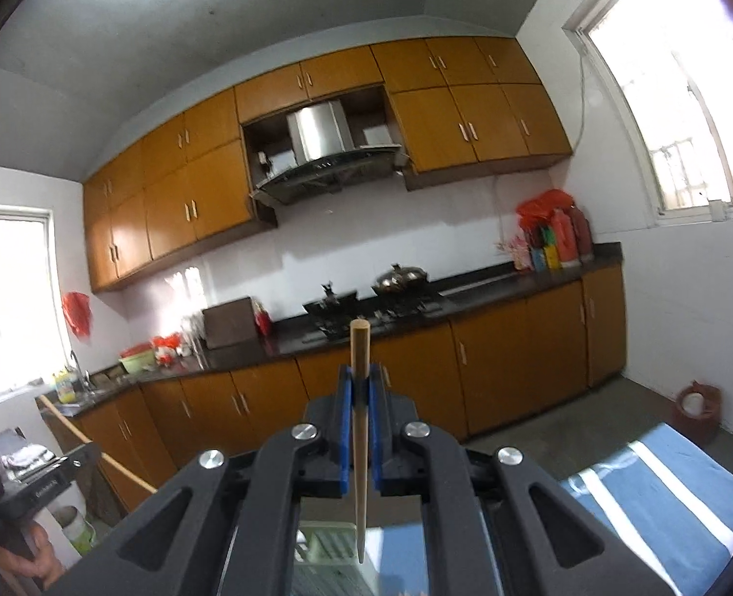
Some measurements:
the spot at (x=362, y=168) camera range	1.60 m
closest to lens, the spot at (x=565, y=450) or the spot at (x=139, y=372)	the spot at (x=565, y=450)
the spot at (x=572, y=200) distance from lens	1.58 m
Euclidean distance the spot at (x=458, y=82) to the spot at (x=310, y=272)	1.56 m
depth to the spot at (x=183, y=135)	1.49 m
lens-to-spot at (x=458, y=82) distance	1.42 m
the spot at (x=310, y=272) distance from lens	1.93 m
